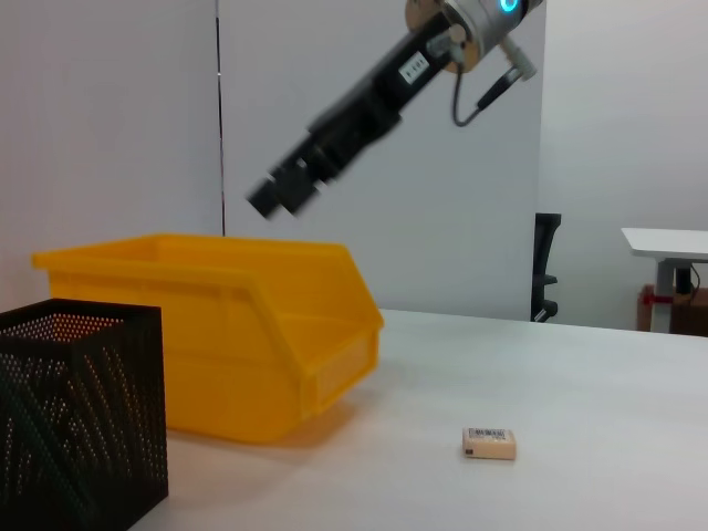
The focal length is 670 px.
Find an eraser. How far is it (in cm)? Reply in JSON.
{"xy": [490, 443], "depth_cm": 43.3}
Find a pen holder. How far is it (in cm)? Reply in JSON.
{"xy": [77, 420], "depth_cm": 32.0}
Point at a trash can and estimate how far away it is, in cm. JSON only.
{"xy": [221, 322], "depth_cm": 43.2}
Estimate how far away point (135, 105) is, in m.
0.721
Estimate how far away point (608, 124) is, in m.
2.524
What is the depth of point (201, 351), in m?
0.446
